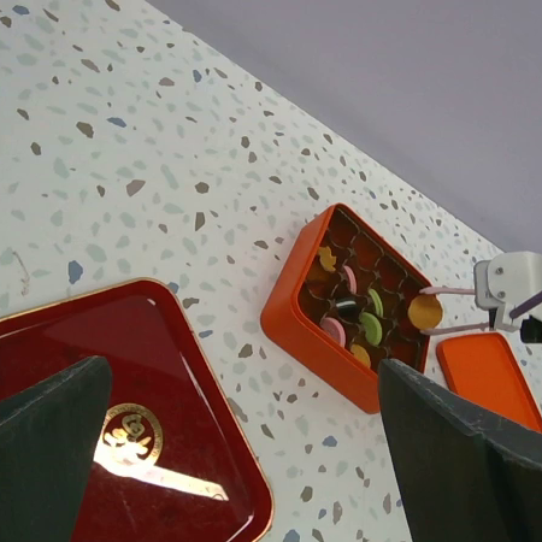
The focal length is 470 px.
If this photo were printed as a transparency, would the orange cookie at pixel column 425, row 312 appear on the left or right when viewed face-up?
Right

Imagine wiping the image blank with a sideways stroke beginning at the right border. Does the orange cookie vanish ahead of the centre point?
Yes

